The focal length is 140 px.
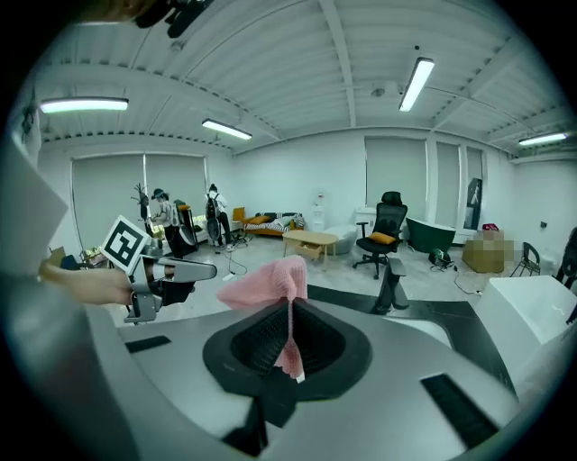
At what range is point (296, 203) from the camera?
3.659m

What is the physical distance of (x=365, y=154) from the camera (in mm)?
2693

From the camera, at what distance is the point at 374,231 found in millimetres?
2029

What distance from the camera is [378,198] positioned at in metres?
2.844

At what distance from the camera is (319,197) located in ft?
10.242

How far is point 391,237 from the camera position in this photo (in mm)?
1686

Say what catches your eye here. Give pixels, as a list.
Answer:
- cloth [266,280]

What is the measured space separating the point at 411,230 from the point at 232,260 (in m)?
3.768

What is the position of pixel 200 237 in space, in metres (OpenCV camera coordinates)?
(-2.461, 0.156, 3.269)

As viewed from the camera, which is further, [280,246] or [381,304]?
[280,246]

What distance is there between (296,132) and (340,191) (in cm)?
189.6

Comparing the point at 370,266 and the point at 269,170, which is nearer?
the point at 370,266

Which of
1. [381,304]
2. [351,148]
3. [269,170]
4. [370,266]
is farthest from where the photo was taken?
[269,170]

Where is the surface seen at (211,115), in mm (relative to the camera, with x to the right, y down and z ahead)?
(-1581, -2287, 1956)

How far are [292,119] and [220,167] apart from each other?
2575 millimetres

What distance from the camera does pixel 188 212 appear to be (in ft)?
9.036

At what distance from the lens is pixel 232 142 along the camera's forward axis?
11.387 feet

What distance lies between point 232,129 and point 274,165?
1669 millimetres
